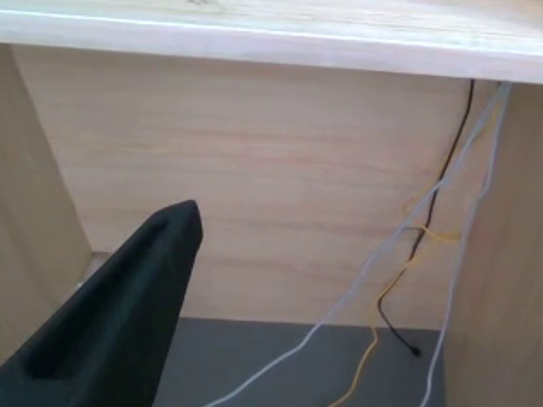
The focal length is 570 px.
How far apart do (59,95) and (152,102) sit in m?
0.143

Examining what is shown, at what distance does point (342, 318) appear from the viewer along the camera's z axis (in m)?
1.245

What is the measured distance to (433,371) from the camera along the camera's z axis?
1.154 m

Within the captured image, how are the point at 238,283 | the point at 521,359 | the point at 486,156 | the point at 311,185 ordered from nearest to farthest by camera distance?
the point at 521,359, the point at 486,156, the point at 311,185, the point at 238,283

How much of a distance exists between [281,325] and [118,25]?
40.85 inches

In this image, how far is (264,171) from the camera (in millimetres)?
1000

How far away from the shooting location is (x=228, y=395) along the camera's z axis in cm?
118.0

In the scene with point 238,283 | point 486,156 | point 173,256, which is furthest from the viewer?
point 238,283

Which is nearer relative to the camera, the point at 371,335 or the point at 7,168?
the point at 7,168

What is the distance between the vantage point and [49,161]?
1.042m

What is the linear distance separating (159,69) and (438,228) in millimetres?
533

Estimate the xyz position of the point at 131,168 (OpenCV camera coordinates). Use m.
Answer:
(-0.232, -0.057, 1.043)

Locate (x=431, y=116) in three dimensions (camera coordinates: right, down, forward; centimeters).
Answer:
(24.6, -13.3, 86.6)

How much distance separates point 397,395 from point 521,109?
26.06 inches

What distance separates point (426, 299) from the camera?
115.1 cm

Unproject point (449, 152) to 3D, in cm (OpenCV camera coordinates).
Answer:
(28.6, -8.2, 90.3)

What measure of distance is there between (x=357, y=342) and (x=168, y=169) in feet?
1.776

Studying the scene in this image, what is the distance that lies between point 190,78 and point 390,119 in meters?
0.306

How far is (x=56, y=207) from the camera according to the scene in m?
1.064

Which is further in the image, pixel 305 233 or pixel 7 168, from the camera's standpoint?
pixel 305 233

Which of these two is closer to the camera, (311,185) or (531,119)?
(531,119)

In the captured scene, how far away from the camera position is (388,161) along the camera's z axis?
0.936m

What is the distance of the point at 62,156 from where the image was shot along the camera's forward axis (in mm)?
1050
